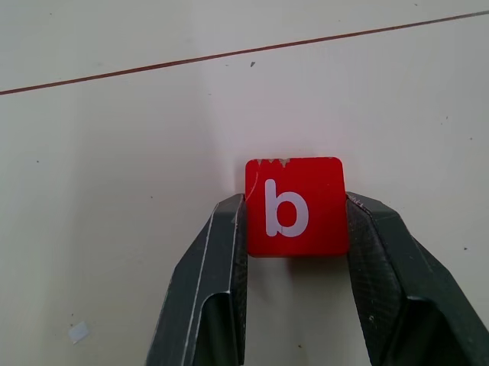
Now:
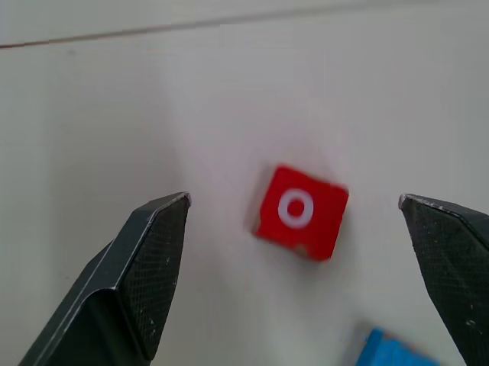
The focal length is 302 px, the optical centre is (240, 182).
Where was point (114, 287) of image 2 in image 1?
on the gripper
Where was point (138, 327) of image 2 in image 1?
on the gripper
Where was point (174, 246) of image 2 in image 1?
on the gripper
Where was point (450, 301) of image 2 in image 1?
on the gripper
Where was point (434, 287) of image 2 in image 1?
on the gripper
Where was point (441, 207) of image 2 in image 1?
on the gripper
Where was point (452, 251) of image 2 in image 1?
on the gripper
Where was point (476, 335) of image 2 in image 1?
on the gripper
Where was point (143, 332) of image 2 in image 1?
on the gripper
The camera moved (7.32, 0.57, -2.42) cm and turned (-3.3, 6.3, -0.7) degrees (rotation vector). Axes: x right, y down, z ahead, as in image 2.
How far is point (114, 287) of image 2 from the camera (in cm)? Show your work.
Same point in image 1: it moves with the camera, so can't triangulate
Depth ~ 5.6 cm
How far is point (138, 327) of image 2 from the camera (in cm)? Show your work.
Same point in image 1: it moves with the camera, so can't triangulate
Depth ~ 6.3 cm
